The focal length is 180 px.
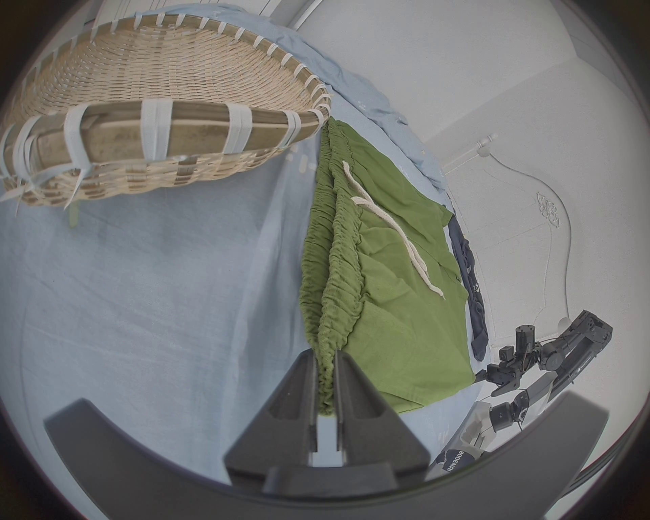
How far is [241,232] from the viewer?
0.363 feet

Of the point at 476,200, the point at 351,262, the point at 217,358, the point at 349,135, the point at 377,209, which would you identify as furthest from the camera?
the point at 476,200

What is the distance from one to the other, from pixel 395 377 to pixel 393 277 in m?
0.084

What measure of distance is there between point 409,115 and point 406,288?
72.44 inches

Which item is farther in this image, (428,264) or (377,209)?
(428,264)

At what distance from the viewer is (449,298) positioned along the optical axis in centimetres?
29.8

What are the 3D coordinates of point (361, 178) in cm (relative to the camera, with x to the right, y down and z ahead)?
(4.2, -9.4, 19.0)

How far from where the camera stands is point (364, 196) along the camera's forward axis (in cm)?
17.4

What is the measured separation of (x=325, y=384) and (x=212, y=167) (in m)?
0.112

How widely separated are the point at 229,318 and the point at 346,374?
70mm

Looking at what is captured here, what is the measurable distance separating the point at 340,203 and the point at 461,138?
179.3cm

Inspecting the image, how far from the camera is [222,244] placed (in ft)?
0.332

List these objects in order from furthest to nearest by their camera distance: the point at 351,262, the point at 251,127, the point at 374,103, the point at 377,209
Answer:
the point at 374,103
the point at 377,209
the point at 351,262
the point at 251,127

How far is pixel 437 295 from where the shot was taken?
258 mm

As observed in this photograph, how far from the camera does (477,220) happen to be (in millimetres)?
855

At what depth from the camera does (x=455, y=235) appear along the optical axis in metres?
0.627

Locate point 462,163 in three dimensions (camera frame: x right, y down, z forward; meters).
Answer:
(1.024, -0.719, 0.989)

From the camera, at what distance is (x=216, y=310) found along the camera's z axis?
3.44 inches

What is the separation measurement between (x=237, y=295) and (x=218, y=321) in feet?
0.063

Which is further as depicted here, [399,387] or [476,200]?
[476,200]

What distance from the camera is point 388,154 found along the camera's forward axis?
43.9 cm

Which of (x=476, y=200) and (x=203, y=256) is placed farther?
(x=476, y=200)

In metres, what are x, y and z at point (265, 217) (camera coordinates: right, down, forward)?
(-0.044, -0.031, 0.123)
